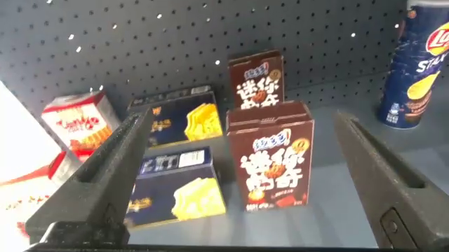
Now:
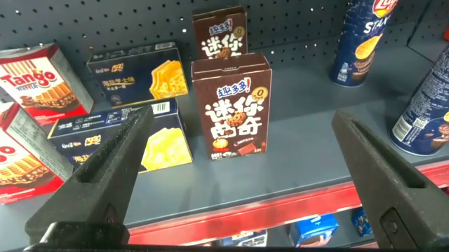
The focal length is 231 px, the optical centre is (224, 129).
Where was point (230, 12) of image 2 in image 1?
[266, 56]
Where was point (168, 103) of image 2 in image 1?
[202, 152]
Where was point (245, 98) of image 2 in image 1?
[284, 150]
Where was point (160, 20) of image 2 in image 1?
[197, 66]
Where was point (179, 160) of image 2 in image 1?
[213, 211]
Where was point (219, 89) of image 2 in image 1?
[256, 141]
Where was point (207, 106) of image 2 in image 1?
[243, 158]
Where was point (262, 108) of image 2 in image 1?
[302, 159]
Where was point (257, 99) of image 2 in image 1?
[297, 150]
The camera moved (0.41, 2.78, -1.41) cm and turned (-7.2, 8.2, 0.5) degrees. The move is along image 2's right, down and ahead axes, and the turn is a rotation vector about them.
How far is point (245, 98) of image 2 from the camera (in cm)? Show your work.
Same point in image 1: (284, 150)
Lens distortion: small
Without the rotation = (284, 150) rotated by (7.2, -8.2, -0.5) degrees = (250, 120)
Disparity in y = 120 − 98 = 22 px
Pixels from centre = 120 − 129 = -9 px
Depth = (focal length × move down − pixels from centre × move ahead) / disparity = (231 × 2.78 − (-9) × (-1.41)) / 22 = (642.18 − 12.69) / 22 = 629.49 / 22 = 28.6 cm
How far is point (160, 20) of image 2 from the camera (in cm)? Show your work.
Same point in image 1: (197, 66)
Lens distortion: small
Without the rotation = (197, 66) rotated by (7.2, -8.2, -0.5) degrees = (160, 32)
Disparity in y = 32 − 20 = 12 px
Pixels from centre = 32 − 129 = -97 px
Depth = (focal length × move down − pixels from centre × move ahead) / disparity = (231 × 2.78 − (-97) × (-1.41)) / 12 = (642.18 − 136.77) / 12 = 505.41 / 12 = 42.1 cm
